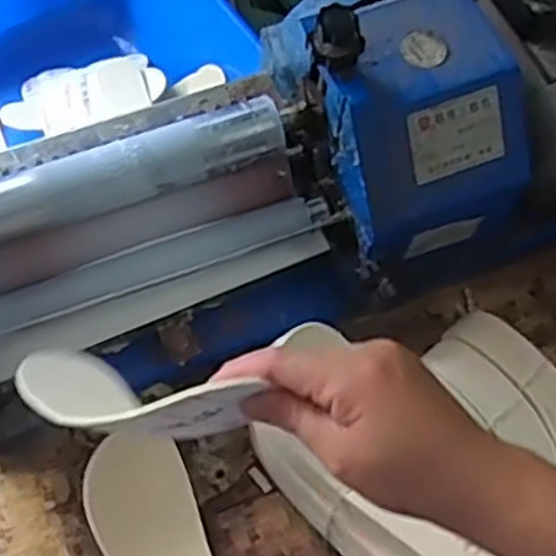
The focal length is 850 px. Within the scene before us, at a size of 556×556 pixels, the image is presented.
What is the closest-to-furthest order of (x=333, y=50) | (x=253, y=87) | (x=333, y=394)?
(x=333, y=394), (x=333, y=50), (x=253, y=87)

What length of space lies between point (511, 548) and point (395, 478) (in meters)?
0.06

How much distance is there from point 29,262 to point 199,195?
0.14 meters

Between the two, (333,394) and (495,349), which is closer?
(333,394)

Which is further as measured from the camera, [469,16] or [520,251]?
[520,251]

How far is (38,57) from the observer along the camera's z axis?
1252 mm

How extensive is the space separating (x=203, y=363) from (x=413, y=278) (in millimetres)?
205

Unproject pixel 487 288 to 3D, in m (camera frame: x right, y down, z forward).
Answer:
(0.198, 0.009, 0.831)

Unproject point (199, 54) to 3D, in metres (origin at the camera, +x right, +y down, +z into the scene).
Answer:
(-0.111, -0.317, 1.194)

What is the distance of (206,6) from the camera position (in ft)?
3.67

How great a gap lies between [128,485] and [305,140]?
0.32m

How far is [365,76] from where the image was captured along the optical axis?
0.65m

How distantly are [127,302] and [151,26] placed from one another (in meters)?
0.68

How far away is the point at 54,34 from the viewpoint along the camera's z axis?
1.25m

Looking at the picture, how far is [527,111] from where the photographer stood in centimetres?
71.9

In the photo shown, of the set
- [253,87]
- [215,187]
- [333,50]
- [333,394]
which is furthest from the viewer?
[253,87]

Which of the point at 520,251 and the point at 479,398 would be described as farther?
the point at 520,251

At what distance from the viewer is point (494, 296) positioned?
0.83 metres

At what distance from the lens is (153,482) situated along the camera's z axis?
681 millimetres

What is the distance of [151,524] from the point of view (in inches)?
26.56

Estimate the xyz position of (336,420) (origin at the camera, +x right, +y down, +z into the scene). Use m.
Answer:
(0.026, 0.064, 0.388)

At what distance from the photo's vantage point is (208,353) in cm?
72.8

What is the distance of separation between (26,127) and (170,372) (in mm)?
573
